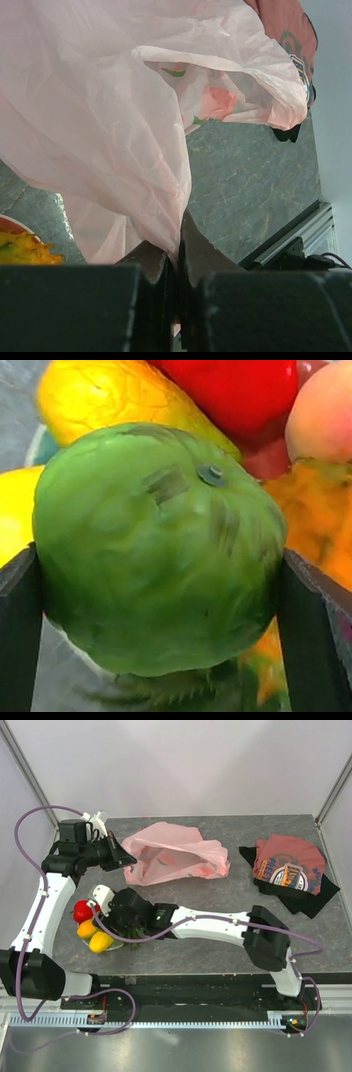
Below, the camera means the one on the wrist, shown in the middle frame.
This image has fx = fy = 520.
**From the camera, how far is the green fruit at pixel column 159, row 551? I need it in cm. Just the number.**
11.9

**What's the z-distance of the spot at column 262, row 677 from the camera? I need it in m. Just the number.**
0.206

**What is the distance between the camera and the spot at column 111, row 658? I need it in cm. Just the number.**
13.3

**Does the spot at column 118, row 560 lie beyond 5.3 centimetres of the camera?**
Yes.

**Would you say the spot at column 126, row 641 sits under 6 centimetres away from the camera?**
No.

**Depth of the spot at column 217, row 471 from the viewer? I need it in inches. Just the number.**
5.3

